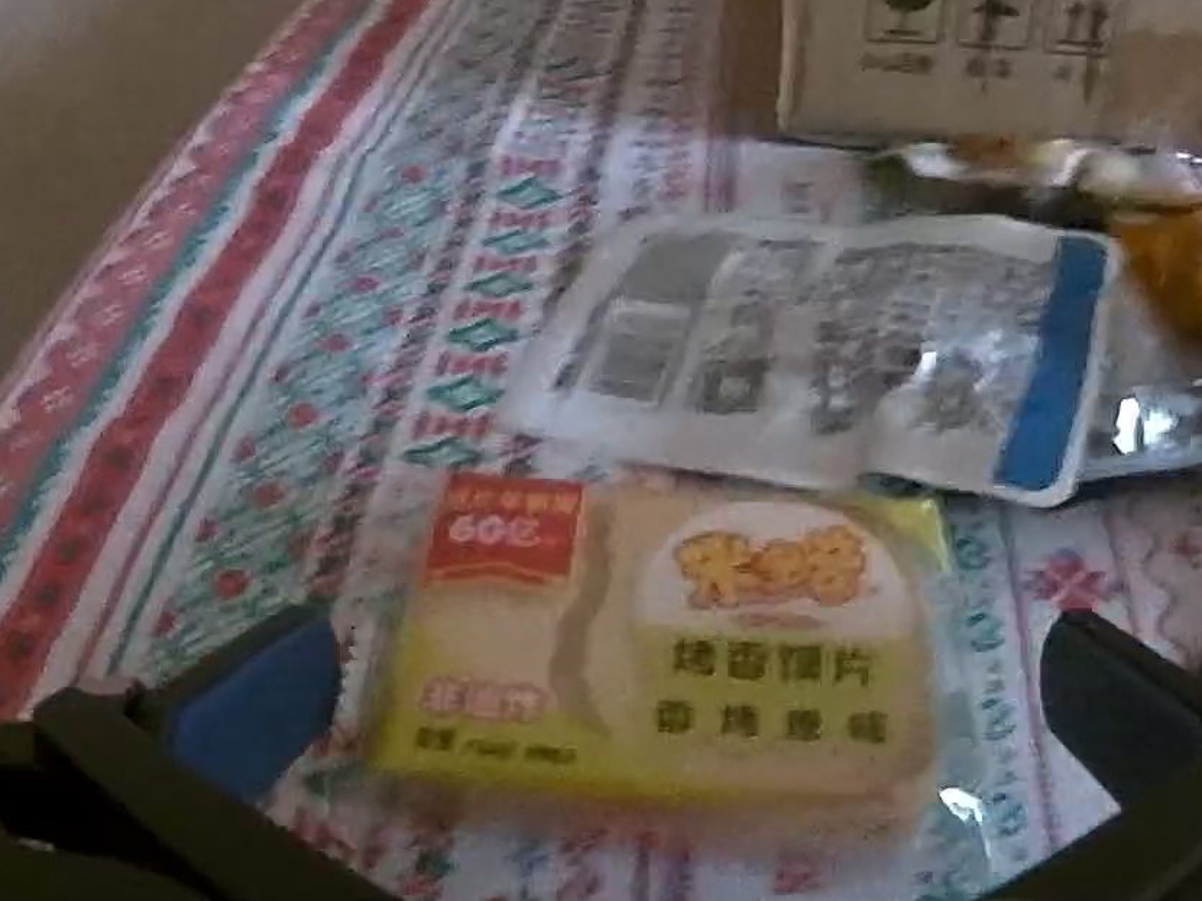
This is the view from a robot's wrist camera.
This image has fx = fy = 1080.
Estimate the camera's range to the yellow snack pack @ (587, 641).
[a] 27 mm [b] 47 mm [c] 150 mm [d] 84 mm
[c] 150 mm
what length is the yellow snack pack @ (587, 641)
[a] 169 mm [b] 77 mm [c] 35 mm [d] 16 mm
[b] 77 mm
